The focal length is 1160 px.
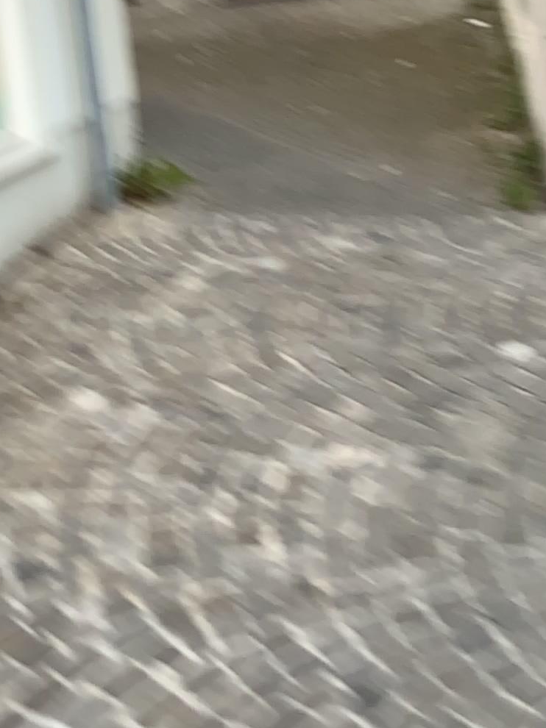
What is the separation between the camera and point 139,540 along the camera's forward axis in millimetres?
2799

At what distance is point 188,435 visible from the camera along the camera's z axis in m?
3.29

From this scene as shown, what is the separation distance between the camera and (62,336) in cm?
401

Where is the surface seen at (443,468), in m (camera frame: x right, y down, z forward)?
(0.44, 0.27, 3.07)

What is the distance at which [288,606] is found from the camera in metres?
2.55

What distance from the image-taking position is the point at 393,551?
274cm

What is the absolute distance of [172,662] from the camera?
2392 mm

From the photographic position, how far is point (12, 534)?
9.32 ft

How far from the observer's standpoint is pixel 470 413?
3.35 metres

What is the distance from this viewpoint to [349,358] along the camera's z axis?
3.75 m

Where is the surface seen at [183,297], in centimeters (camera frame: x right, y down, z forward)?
(-33, -25, 434)
